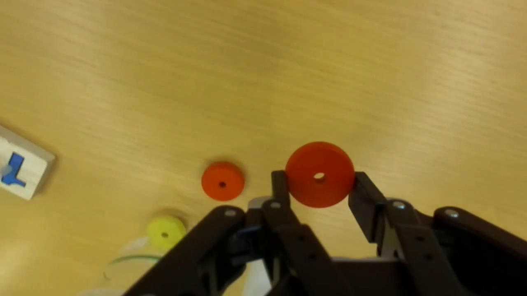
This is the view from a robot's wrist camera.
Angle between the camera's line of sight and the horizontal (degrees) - 62 deg
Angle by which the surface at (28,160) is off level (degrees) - 1 deg
